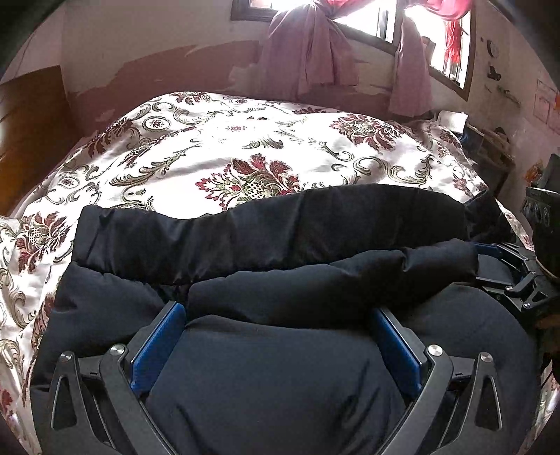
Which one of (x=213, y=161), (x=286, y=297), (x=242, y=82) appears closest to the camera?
(x=286, y=297)

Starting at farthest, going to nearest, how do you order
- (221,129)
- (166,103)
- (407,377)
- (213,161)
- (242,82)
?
(242,82)
(166,103)
(221,129)
(213,161)
(407,377)

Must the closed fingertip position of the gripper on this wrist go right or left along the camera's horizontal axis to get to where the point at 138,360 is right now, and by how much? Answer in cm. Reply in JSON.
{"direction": "left", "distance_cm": 5.5}

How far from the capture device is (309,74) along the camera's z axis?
778mm

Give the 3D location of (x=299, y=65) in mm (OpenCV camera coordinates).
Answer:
(108, -821, 744)

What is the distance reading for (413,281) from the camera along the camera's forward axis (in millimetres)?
107

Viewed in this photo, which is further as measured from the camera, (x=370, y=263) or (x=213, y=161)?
(x=213, y=161)

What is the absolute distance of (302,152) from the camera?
0.36m

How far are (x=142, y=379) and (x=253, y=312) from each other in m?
0.07

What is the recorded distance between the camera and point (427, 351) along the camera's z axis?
0.07 metres

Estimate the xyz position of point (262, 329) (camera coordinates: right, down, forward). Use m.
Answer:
(-0.008, 0.047, 0.112)

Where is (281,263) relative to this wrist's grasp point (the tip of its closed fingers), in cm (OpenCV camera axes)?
(0.4, -2.2, 0.4)

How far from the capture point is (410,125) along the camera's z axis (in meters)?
1.02

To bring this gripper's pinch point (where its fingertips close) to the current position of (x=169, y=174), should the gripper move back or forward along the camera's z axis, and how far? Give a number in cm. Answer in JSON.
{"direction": "forward", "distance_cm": 13.5}

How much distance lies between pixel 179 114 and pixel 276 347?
0.69 m

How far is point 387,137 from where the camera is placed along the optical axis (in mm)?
413

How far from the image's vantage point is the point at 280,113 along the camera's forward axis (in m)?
0.61

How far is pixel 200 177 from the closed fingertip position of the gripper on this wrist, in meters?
0.21

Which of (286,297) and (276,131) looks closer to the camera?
(286,297)

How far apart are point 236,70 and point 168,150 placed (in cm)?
86.7

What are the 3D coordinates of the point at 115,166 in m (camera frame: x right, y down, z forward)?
(-0.376, -0.180, 0.380)

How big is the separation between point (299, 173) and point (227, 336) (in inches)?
10.79

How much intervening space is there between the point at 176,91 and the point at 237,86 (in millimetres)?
324

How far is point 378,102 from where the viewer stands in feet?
3.26

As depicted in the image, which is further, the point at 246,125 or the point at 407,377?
the point at 246,125

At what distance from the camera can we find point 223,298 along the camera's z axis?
4.72 inches

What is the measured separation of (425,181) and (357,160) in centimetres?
15.0
